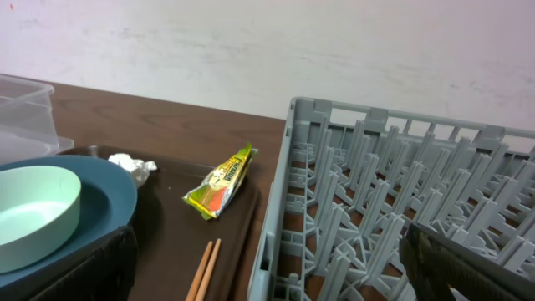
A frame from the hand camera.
Input: Right or left: which way to slide the gripper toward the mint-green bowl seen at <39, 188>?
Output: left
Input: You're trying to reach the blue dish seen at <109, 197>. Move left or right?
Output: left
Input: Along the approach direction, how far must the gripper still advance to reach the mint-green bowl seen at <39, 188>? Answer in cm. Digits only.
Output: 18.3
Input: Along the approach direction, how far must the gripper still advance to reach the blue dish seen at <109, 197>? Answer in cm. Digits only.
Output: 19.0
